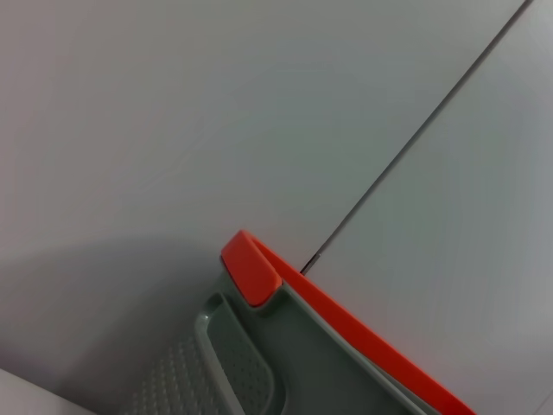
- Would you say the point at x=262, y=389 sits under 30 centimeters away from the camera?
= yes
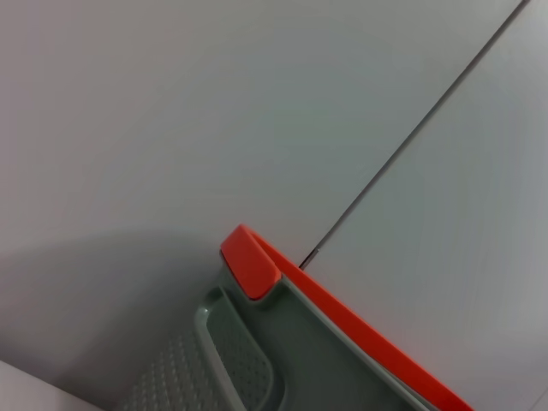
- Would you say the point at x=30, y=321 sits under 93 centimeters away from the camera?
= yes
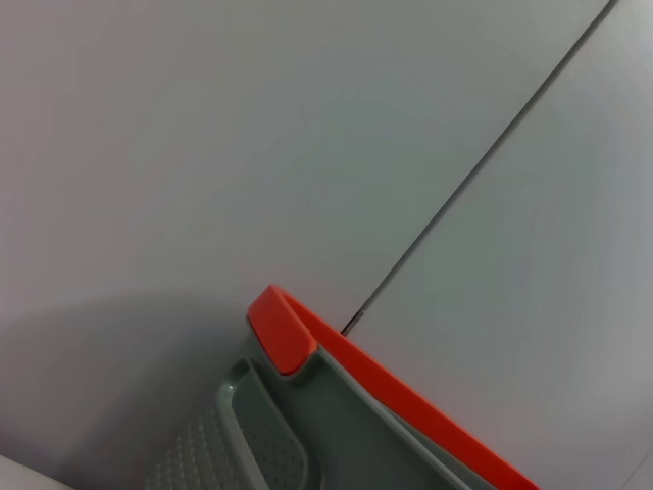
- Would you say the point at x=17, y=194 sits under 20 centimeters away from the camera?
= no
